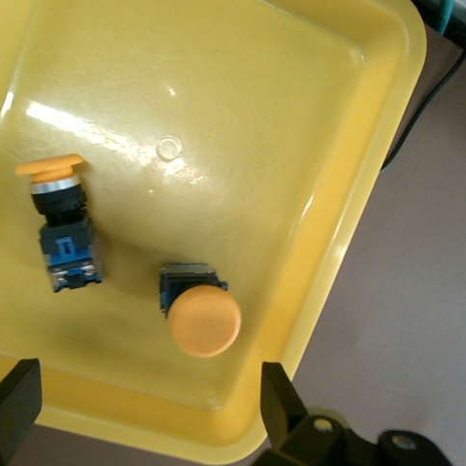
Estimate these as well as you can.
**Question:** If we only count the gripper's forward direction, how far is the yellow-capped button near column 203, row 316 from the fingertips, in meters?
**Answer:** I'd say 0.030m.

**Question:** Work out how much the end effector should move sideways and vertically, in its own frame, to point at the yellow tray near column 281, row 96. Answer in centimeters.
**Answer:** It's 8.1cm right and 14.2cm up in the gripper's frame.

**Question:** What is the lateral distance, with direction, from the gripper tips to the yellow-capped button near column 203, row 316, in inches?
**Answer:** I'd say 0.9in right.

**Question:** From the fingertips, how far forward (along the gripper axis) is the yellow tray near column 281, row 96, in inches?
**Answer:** Around 4.2in to go.

